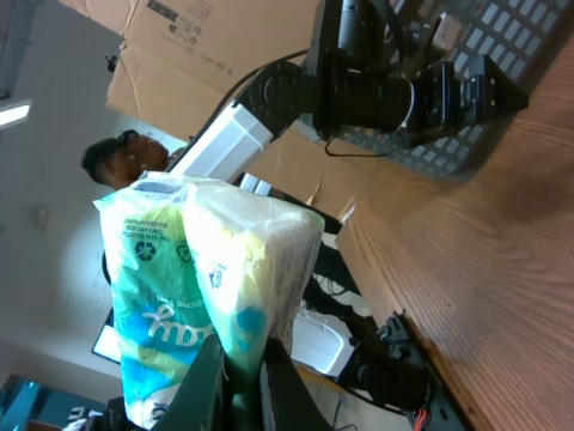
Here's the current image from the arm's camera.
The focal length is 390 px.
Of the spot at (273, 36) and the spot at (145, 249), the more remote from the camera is the spot at (273, 36).
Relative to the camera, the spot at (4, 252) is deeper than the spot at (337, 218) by 215.3 centimetres.
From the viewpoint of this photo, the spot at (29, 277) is 336.0 centimetres away.
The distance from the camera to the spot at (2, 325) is 349.0 centimetres.
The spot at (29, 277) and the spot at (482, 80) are 398.1 centimetres apart.
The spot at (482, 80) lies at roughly 39.1 centimetres from the camera.
